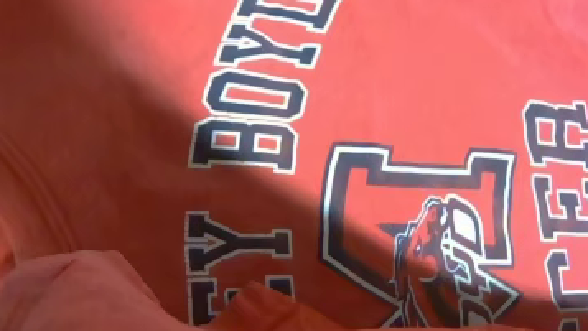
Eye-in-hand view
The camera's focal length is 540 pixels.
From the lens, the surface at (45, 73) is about 18.3 cm away.
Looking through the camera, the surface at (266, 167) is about 21.9 cm away.
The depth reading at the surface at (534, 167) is 29.4 cm.
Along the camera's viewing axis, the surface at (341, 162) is 23.7 cm out.
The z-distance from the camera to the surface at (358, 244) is 23.3 cm.
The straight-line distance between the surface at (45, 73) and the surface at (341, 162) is 12.5 cm.
